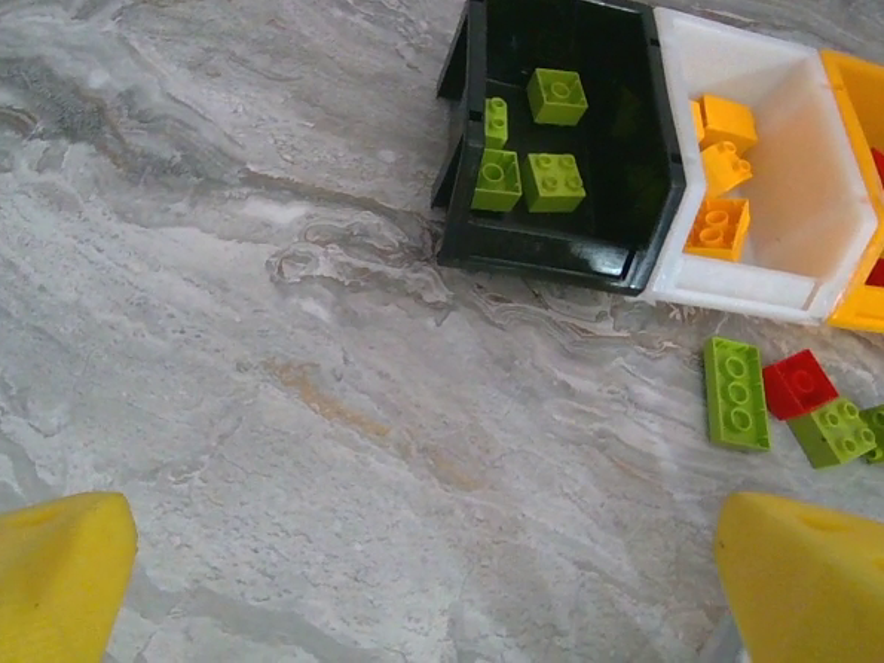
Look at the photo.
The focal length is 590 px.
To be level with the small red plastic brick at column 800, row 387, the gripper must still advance 21.7 cm.
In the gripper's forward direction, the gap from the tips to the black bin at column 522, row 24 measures 34.2 cm.
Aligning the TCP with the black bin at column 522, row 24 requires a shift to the right.
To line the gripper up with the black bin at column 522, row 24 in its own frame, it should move 6.2 cm to the right and 7.5 cm up.
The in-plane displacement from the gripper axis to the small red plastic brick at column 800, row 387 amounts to 22.0 cm to the right and 11.5 cm down.
